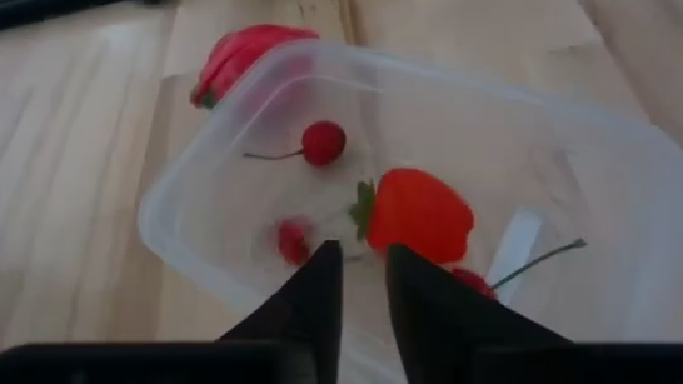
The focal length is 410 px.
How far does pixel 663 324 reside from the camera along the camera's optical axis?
156 millimetres

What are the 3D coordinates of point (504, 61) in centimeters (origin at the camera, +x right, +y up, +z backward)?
(9.5, 7.6, -23.8)

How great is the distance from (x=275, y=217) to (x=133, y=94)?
0.522 feet

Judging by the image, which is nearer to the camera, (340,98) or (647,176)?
(647,176)

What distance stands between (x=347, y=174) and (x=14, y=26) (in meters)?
0.373

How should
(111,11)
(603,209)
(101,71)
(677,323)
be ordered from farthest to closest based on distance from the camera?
(111,11)
(101,71)
(603,209)
(677,323)

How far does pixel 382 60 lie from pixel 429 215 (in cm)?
12.8

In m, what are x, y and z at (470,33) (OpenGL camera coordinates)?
(0.081, 0.099, -0.256)

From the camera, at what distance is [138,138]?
0.843 feet

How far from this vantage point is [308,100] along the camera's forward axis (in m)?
0.248

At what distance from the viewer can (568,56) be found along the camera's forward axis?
23.2cm

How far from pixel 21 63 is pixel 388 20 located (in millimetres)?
308

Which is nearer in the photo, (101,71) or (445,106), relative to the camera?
(445,106)

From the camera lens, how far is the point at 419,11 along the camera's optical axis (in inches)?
10.83

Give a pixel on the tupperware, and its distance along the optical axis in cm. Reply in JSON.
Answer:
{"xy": [624, 203], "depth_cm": 18.2}

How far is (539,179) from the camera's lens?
0.641 feet

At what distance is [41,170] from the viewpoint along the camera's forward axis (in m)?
0.257

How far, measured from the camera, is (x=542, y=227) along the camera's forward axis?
0.601ft
